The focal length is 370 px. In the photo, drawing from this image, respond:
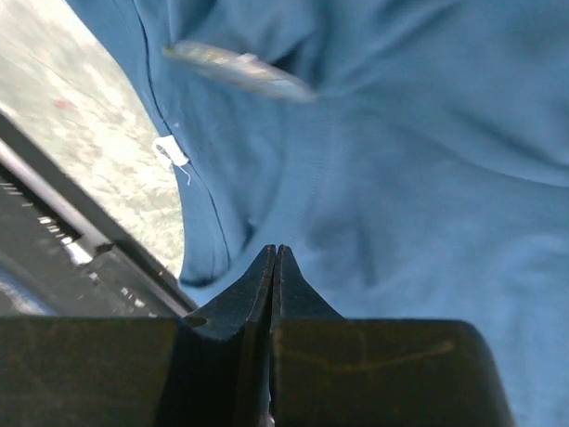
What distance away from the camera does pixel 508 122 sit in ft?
0.49

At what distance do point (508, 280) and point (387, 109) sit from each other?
0.357 ft

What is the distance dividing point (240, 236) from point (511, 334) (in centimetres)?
15.8

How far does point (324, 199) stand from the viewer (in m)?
0.18

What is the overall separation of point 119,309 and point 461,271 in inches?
8.10

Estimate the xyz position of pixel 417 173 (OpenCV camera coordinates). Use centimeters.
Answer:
(6.0, -1.8, 16.4)

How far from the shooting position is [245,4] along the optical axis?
140 millimetres

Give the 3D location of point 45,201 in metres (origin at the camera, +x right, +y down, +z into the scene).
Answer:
(-0.136, -0.007, 0.208)

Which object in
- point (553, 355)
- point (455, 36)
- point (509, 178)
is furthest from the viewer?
point (553, 355)

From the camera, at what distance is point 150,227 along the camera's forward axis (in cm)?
20.4

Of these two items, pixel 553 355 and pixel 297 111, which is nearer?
pixel 297 111

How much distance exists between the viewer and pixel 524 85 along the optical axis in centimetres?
14.2

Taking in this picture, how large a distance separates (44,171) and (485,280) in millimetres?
242

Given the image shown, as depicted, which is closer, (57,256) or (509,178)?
(509,178)

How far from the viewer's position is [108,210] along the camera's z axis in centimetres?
20.3

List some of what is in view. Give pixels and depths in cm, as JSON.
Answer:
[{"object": "flat silvery brooch", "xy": [236, 71], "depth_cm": 14.7}]

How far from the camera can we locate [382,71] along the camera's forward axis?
14.8 cm

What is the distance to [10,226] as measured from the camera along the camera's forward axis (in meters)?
0.21
